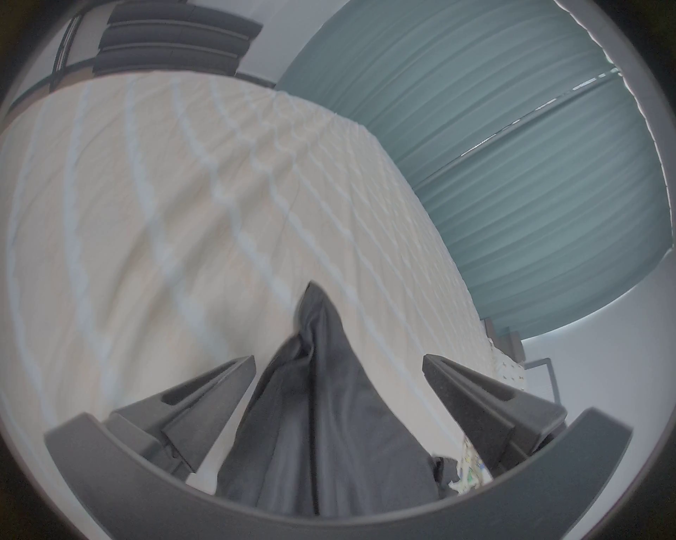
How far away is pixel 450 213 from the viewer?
1154 millimetres

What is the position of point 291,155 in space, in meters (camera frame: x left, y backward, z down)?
(0.076, -0.272, -0.192)

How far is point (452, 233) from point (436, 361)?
141.9cm

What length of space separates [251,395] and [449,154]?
1481 millimetres

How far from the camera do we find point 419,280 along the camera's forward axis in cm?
43.3

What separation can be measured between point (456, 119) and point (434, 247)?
978 millimetres

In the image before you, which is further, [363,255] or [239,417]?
[363,255]

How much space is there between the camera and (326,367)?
0.534ft

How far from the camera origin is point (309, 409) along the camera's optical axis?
13.5 centimetres

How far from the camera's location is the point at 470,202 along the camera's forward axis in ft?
3.428

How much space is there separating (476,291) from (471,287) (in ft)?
0.199

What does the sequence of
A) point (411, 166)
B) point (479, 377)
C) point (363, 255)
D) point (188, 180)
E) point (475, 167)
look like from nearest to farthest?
1. point (479, 377)
2. point (188, 180)
3. point (363, 255)
4. point (475, 167)
5. point (411, 166)

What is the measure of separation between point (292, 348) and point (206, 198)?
0.162 metres

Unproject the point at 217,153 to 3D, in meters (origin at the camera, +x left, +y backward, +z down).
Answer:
(0.142, -0.171, -0.139)

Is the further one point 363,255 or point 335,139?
point 335,139

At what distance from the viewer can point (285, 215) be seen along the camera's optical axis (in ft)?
0.701

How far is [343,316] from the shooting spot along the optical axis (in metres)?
0.214

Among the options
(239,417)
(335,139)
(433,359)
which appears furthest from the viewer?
(335,139)

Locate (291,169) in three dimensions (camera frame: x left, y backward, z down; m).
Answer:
(0.070, -0.257, -0.155)

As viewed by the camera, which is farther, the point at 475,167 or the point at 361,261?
the point at 475,167

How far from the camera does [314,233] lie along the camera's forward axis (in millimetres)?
237

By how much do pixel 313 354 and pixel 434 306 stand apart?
0.404 meters

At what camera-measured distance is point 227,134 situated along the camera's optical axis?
190 mm
